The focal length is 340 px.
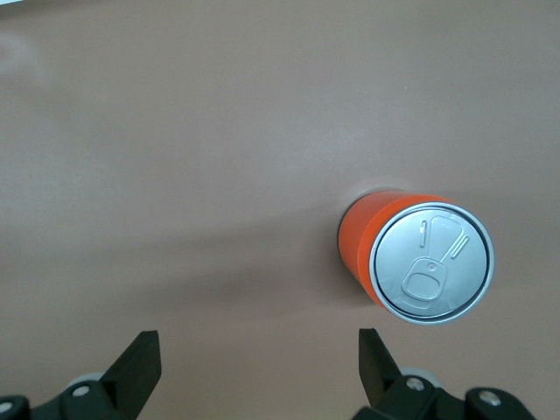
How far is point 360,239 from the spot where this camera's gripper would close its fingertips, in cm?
34.8

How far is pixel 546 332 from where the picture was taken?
2.166 feet

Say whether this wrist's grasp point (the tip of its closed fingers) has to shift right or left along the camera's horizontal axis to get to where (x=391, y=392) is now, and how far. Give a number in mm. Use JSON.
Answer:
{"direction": "right", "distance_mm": 46}

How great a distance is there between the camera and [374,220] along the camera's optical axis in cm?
47.2

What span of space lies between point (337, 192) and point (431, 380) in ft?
1.387

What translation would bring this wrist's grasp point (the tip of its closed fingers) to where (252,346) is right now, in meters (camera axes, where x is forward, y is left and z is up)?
(0.510, 0.049, -0.209)

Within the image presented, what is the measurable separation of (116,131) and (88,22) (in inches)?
8.13

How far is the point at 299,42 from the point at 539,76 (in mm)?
447

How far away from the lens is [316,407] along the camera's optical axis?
0.683 metres

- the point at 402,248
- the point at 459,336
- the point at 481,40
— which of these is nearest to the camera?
the point at 402,248

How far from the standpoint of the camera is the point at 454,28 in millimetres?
615

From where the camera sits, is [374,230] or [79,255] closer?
[374,230]

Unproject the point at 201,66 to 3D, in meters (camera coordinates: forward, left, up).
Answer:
(0.628, 0.150, 0.271)

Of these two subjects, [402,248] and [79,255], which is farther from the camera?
[79,255]

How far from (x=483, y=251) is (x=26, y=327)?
2.732 ft

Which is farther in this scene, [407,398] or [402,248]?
[402,248]

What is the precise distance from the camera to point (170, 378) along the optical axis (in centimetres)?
68.2

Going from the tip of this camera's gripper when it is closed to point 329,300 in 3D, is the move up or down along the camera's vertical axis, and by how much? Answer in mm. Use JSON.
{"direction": "down", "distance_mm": 115}

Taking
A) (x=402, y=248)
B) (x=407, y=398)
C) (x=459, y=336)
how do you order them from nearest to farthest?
(x=407, y=398) → (x=402, y=248) → (x=459, y=336)

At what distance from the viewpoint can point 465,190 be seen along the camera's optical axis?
25.18 inches

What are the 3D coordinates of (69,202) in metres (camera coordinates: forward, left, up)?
(0.653, 0.413, 0.017)

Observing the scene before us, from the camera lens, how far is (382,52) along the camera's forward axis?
0.621 metres

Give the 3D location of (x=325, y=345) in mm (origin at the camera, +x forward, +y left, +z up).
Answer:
(671, -85, -266)

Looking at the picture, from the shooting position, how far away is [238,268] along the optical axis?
0.660m

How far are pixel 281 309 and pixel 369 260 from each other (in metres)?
0.277

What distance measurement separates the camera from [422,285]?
44.7 centimetres

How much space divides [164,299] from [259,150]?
34.6 centimetres
